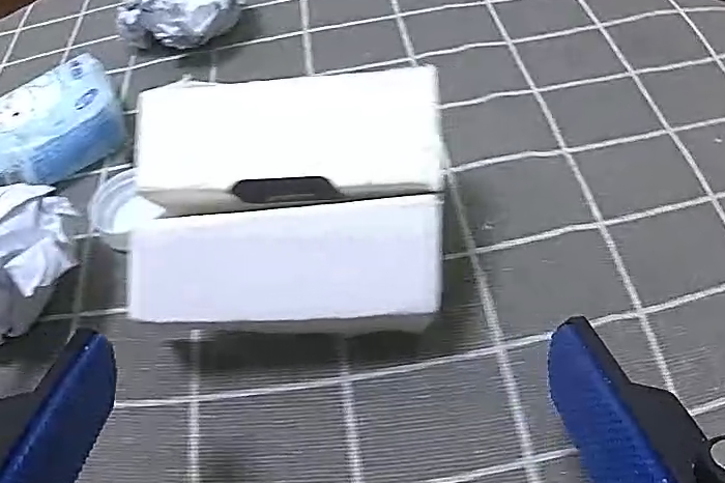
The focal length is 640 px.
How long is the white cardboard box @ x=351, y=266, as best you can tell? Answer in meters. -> 0.074 meters.
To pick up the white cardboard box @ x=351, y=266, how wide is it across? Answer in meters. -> 0.028 meters.
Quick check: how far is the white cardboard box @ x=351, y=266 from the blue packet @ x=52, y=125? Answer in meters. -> 0.142 meters.
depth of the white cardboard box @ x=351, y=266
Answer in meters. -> 0.144 meters.
